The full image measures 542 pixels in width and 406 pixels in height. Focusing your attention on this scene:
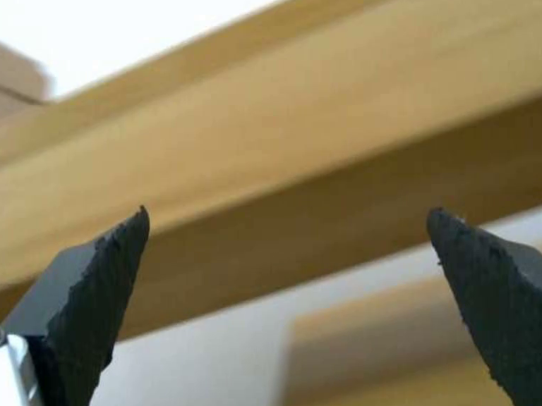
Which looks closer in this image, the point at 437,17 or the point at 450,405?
the point at 437,17

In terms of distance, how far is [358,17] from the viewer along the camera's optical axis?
0.819 feet

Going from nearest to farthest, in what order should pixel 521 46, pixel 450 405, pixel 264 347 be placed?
pixel 521 46, pixel 450 405, pixel 264 347

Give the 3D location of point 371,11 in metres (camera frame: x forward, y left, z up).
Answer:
(0.249, -0.071, 0.101)

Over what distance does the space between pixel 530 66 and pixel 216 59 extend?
8.59 inches

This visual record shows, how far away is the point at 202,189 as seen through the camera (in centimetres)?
26.4

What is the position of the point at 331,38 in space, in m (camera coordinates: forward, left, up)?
(0.252, -0.043, 0.089)

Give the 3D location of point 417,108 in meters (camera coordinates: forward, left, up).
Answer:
(0.247, -0.103, 0.050)

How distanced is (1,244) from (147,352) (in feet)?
2.489

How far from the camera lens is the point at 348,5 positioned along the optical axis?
0.819 ft

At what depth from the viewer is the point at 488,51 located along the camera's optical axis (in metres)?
0.242

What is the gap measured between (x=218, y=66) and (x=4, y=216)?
0.668ft

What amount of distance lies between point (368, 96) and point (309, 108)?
1.65 inches

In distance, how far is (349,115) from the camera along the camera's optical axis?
25.2 centimetres

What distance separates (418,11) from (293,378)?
429mm

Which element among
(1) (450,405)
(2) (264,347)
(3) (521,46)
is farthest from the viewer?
(2) (264,347)

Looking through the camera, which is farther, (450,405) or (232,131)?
(450,405)

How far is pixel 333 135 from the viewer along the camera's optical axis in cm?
25.3

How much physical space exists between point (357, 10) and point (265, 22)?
66mm

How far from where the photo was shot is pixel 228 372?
0.945 metres

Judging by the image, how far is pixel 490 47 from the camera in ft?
0.792

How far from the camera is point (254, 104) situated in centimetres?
25.9

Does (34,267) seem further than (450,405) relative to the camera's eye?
No
